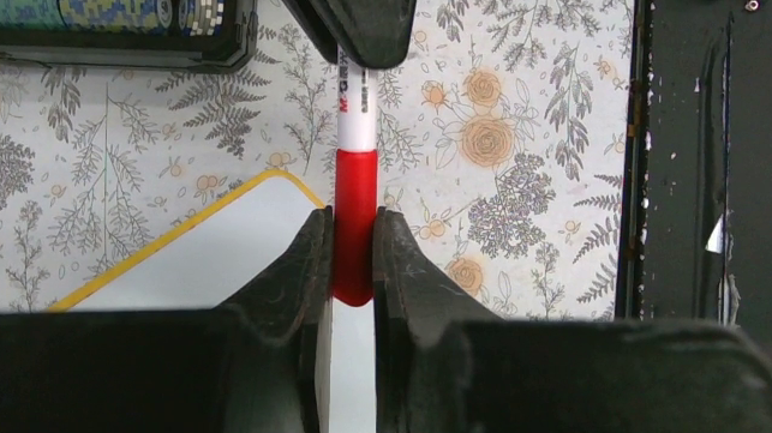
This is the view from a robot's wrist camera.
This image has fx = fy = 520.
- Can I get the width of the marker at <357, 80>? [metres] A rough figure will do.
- around 0.01 m
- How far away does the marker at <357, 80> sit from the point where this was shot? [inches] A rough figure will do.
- around 5 in
